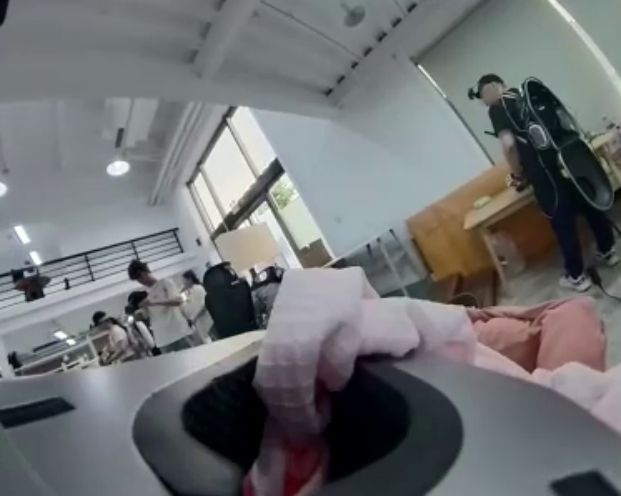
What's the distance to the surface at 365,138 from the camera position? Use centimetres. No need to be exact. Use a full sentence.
The z-distance from the camera to the surface at 365,138 is 292 cm.
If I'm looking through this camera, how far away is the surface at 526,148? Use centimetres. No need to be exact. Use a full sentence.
The distance from the camera to the surface at 526,148 is 117 cm.
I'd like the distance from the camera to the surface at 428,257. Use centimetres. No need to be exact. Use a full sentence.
The surface at 428,257 has a depth from the camera of 281 cm.
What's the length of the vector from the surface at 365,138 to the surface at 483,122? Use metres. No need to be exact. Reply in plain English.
Straight-line distance, the surface at 365,138 to the surface at 483,122: 1.40 m.
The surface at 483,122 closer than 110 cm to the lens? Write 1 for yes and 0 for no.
0
